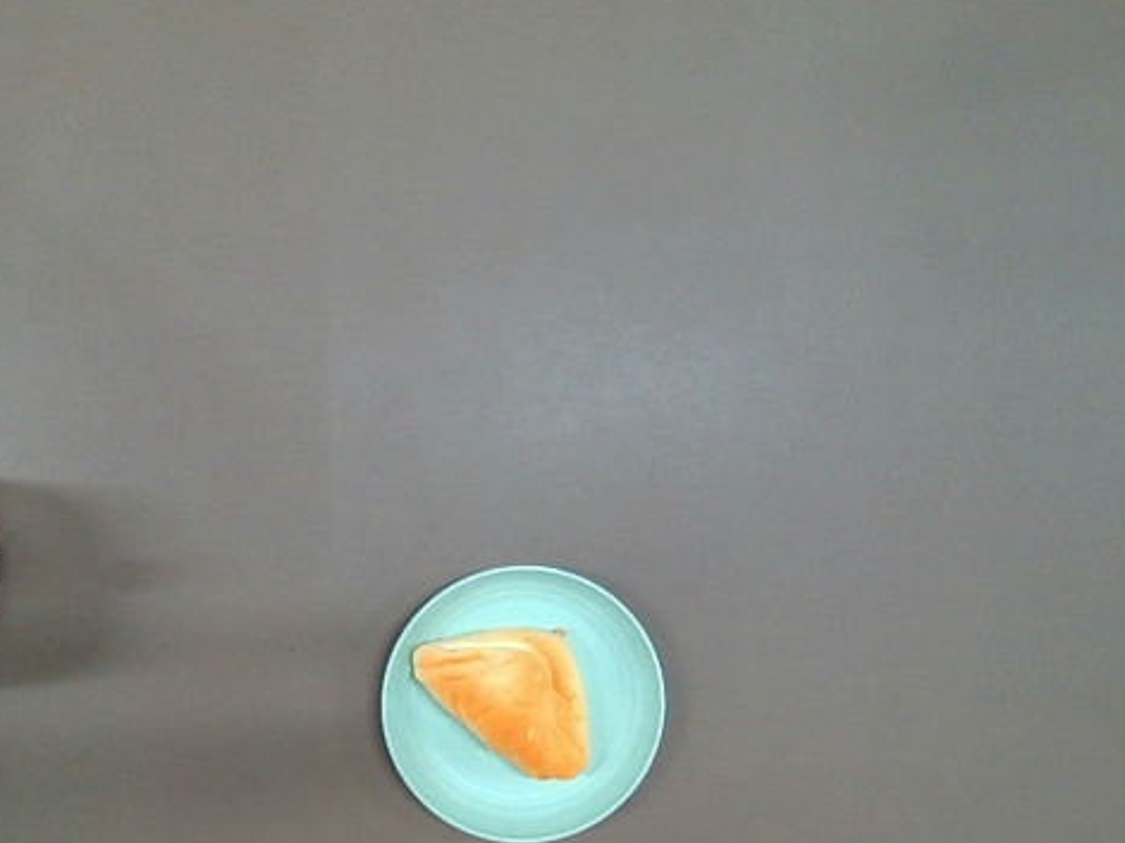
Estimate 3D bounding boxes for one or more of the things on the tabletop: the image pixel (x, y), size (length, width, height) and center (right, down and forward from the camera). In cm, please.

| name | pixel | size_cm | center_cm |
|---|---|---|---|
| light green plate | [440, 762] | [19.5, 19.3, 1.7] | [-2.8, 20.1, 63.7] |

